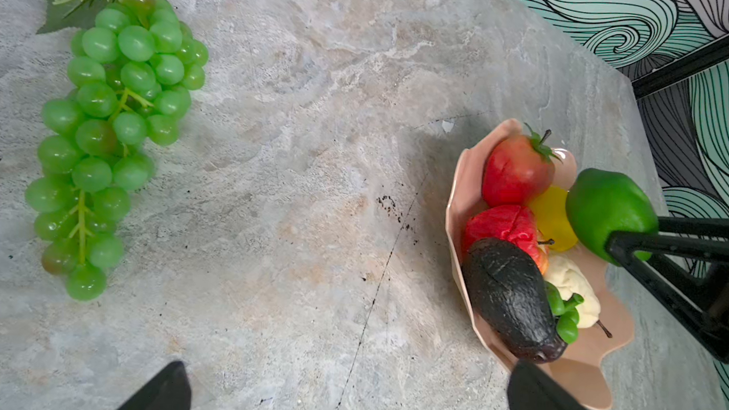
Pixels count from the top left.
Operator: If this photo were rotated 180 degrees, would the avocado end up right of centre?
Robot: no
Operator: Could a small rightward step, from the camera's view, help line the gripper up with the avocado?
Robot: yes
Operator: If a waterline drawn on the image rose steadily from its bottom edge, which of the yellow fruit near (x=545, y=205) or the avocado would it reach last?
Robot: the yellow fruit
